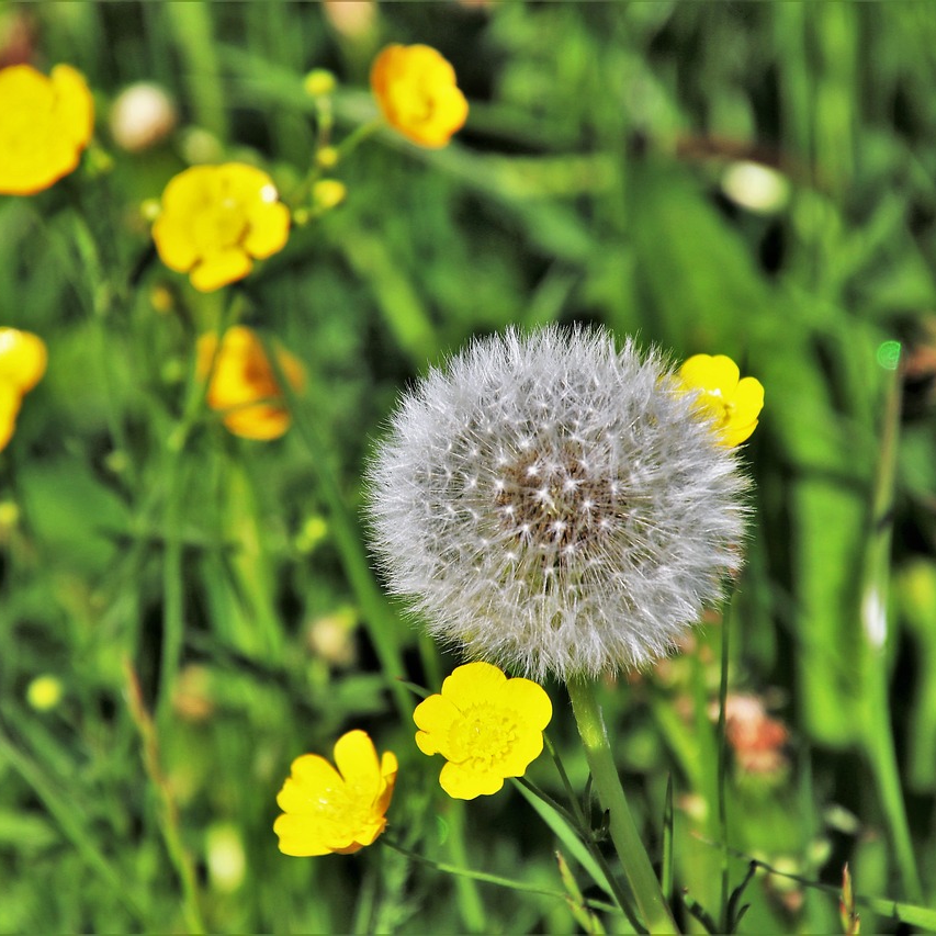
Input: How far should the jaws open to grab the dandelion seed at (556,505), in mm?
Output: Approx. 40 mm.
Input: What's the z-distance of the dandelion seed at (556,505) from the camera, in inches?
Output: Approx. 7.0 in.
